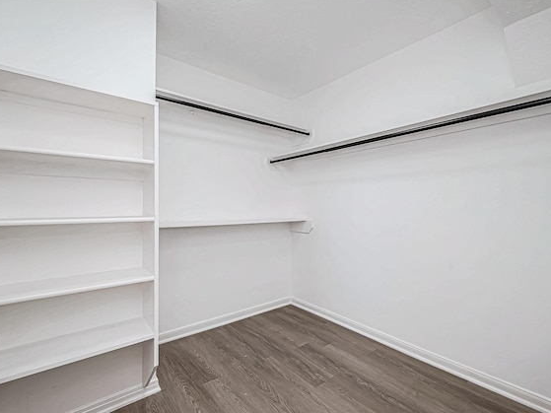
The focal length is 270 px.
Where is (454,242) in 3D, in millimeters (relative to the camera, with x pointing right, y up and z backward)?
(1250, -254, -1816)

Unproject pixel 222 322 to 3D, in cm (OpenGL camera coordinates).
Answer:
(-51, -112, -261)

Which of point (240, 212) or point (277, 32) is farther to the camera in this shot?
point (240, 212)

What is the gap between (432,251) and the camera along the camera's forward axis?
1.94 metres

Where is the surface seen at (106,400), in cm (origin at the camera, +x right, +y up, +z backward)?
(-97, -112, -159)

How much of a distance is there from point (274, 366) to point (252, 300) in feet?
3.12

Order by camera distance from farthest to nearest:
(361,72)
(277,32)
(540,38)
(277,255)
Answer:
(277,255), (361,72), (277,32), (540,38)

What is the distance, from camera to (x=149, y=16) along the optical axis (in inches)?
68.1

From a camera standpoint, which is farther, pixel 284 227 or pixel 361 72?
pixel 284 227

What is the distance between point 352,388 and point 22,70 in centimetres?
245

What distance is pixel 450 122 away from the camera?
1563mm

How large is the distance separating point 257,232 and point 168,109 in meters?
1.44

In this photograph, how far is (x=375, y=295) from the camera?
2.30 meters

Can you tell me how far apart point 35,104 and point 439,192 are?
255 centimetres

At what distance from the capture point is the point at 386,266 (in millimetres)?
2208

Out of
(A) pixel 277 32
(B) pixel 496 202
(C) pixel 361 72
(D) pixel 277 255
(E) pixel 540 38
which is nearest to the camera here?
(E) pixel 540 38

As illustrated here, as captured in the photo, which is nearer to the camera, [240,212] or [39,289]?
[39,289]

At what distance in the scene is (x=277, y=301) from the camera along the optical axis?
3.02 m

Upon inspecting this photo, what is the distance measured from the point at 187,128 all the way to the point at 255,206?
1004mm

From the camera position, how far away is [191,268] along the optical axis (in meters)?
2.46

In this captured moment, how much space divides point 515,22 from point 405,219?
1.32 metres

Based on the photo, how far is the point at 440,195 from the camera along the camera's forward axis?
1892 millimetres

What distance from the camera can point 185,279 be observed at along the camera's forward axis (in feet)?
7.97
